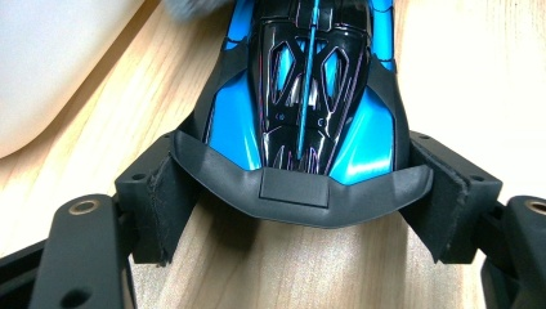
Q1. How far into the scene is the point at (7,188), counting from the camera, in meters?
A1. I'd say 0.104 m.

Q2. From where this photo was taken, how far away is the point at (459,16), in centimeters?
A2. Maybe 14.3 cm.

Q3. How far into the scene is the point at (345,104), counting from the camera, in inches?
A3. It's 3.2 in away.

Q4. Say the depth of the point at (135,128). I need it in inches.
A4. I'd say 4.5 in.

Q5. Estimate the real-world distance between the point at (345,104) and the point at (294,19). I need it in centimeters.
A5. approx 3.3 cm

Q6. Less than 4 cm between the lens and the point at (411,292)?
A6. no

